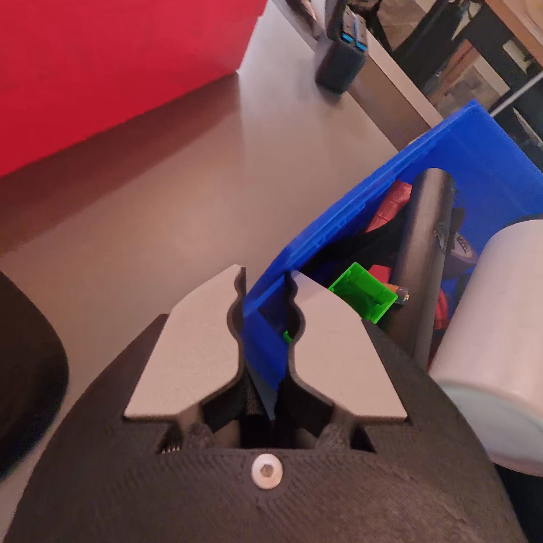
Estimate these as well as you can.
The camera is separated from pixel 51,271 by 15.3 cm.
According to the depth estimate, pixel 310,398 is 6.7 cm from the camera.
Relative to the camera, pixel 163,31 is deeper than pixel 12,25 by 6.5 cm.
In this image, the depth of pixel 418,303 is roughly 16.2 cm.
